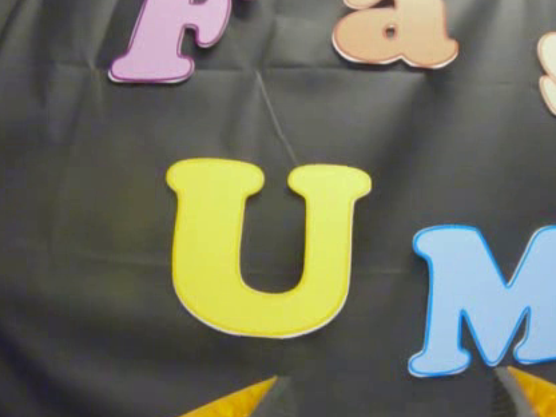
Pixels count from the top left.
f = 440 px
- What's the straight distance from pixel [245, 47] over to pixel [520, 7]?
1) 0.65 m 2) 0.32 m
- 1
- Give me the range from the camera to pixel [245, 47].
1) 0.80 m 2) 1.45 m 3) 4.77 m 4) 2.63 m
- 1
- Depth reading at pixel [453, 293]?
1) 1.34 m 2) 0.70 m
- 2
